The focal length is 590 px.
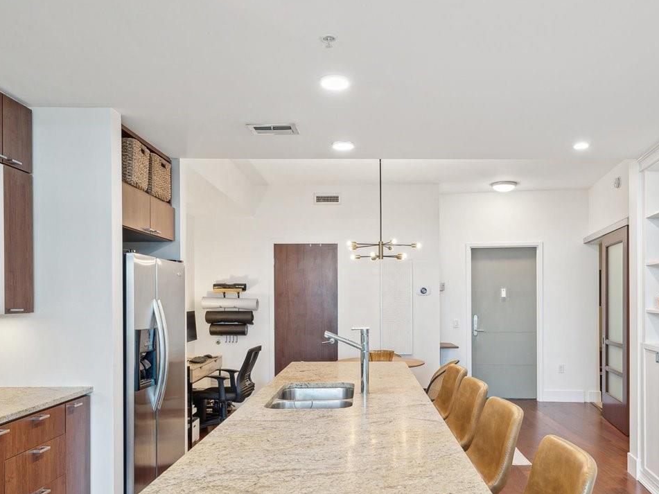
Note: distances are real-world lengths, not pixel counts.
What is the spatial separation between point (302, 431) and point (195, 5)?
1.59 m

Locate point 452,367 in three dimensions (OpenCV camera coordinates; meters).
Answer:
(0.78, 0.76, 3.57)

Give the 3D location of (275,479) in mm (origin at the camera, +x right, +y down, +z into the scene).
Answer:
(-144, 627, 1543)

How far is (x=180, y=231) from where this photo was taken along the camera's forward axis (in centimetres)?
455

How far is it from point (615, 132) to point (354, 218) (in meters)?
3.73

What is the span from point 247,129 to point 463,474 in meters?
2.76

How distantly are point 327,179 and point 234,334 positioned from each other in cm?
213

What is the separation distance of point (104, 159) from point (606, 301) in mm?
5540

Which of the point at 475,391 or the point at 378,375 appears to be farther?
the point at 378,375

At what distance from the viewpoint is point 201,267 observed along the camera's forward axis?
283 inches

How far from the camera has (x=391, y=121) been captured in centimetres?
356

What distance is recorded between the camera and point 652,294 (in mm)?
4117

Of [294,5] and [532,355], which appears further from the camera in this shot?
[532,355]

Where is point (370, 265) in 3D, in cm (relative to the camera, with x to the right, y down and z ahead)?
(50, 23, 701)

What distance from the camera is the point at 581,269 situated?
23.5 ft

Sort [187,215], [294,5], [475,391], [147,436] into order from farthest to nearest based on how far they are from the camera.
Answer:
1. [187,215]
2. [147,436]
3. [475,391]
4. [294,5]

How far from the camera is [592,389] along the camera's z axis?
704 cm

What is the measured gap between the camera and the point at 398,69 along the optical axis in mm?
2773

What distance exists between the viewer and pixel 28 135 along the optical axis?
3.42 meters

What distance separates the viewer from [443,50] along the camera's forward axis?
256 cm

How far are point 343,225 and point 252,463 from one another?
18.1 ft

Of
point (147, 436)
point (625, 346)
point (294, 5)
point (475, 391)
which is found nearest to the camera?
point (294, 5)

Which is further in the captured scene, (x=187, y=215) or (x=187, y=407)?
(x=187, y=215)
